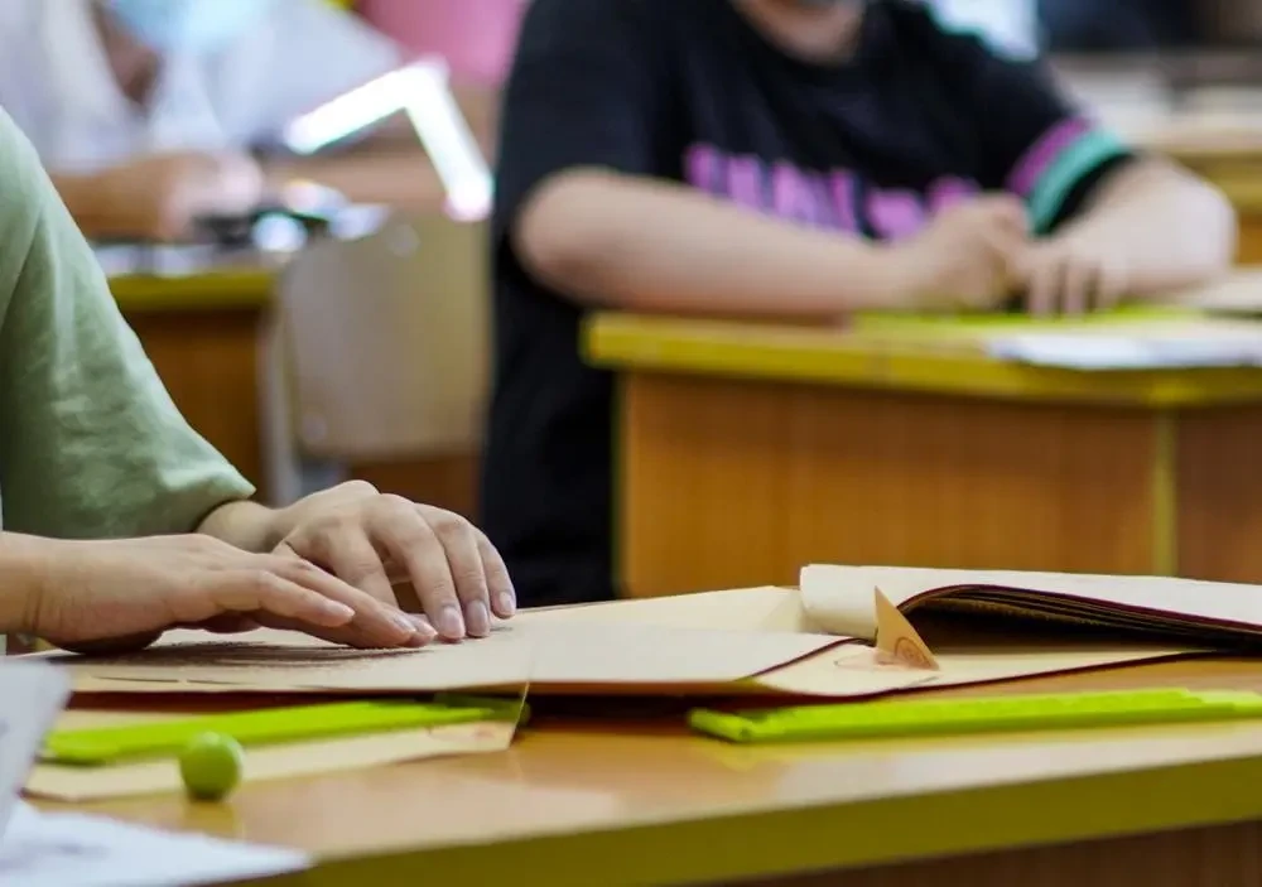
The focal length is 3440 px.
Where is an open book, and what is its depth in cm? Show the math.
Position in the image: (737, 637)
Edge pixels: (75, 681), (1258, 611)
Size in pixels = √((1258 − 75)² + (681 − 611)²) = 1185 px
True size ≈ 51.5 cm
Depth = focal length × true size / size in pixels = 3440 × 51.5 / 1185 = 149.5 cm
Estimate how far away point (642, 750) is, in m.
1.325
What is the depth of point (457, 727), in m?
1.347
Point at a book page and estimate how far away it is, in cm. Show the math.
Position in the image: (454, 663)
Edge pixels: (70, 669), (833, 644)
Size in pixels = √((833 − 70)² + (669 − 644)²) = 763 px
True size ≈ 31.8 cm
Depth = focal length × true size / size in pixels = 3440 × 31.8 / 763 = 143.4 cm
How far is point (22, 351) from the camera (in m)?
1.807
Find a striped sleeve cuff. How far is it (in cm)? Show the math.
Position in the image: (1060, 167)
Edge pixels: (1025, 201), (1101, 129)
Size in pixels = √((1101 − 1025)² + (201 − 129)²) = 105 px
True size ≈ 9.9 cm
Depth = focal length × true size / size in pixels = 3440 × 9.9 / 105 = 324.3 cm
